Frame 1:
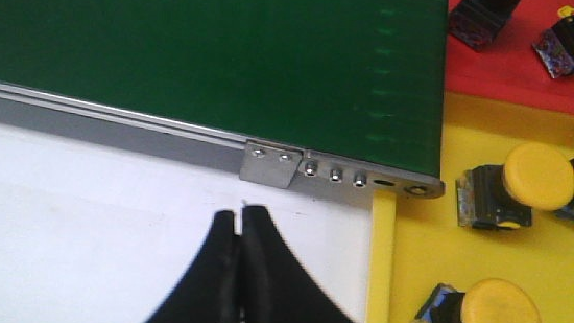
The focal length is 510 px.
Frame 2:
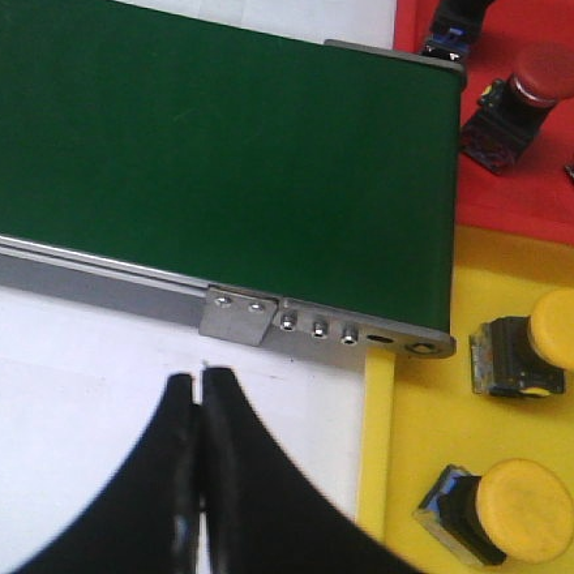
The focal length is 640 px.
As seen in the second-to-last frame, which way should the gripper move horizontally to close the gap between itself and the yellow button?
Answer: Right
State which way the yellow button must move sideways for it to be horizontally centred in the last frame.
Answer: Left
